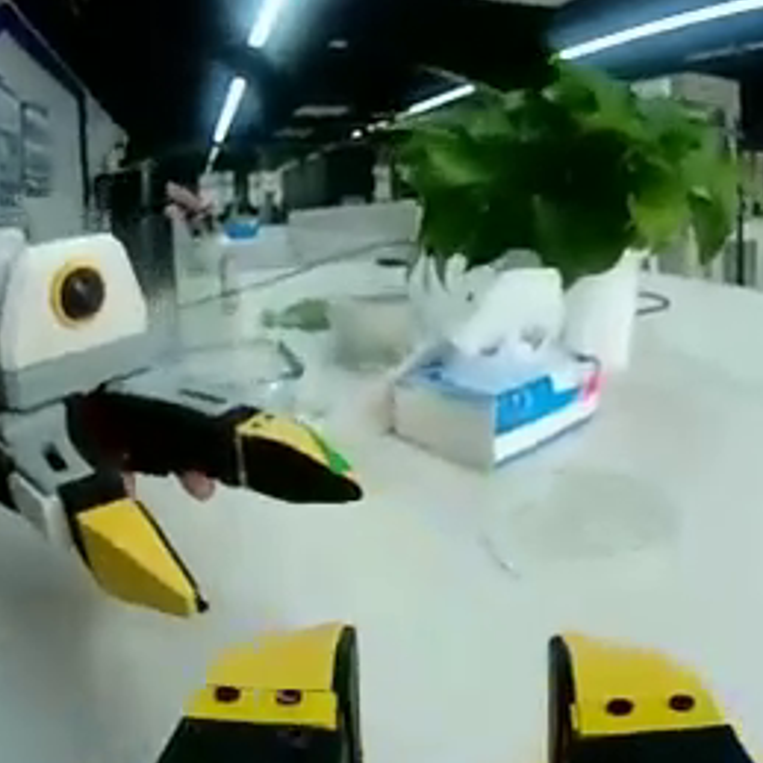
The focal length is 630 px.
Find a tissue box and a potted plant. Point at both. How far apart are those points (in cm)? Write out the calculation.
Tissue box: at (478, 413), depth ≈ 41.7 cm
Potted plant: at (575, 172), depth ≈ 53.3 cm
Difference across the image ≈ 21.4 cm
Depth difference = 53.3 − 41.7 = 11.6 cm
Total distance = √(difference across the image² + depth difference²) = √(21.4² + 11.6²) = 24.3 cm
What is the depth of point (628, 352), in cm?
71.6
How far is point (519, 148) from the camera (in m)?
0.528
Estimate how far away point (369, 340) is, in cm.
68.1
